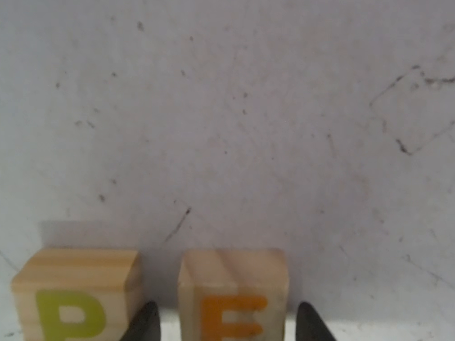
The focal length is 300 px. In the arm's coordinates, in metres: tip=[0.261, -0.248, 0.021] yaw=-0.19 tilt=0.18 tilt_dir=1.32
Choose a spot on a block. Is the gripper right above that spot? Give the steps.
Block: at (234, 284)
Going straight down, the gripper lands at: (231, 320)
Offset right in the image ~ 0.001 m
Offset up in the image ~ 0.022 m
Image right, in the arm's axes = (cos(yaw), sin(yaw)) = (cos(-0.19), sin(-0.19)) = (0.982, -0.189)
Image up, in the arm's axes = (-sin(yaw), cos(yaw)) = (0.189, 0.982)
Move = offset right * image right + offset up * image up = 0.001 * (0.982, -0.189) + 0.022 * (0.189, 0.982) = (0.005, 0.021) m
Goal = tip + move = (0.261, -0.248) + (0.005, 0.021) = (0.266, -0.227) m
Length of the move = sqrt(0.005**2 + 0.021**2) = 0.022 m
Lined up (within 0.02 m)? 0.022 >= 0.02, so no
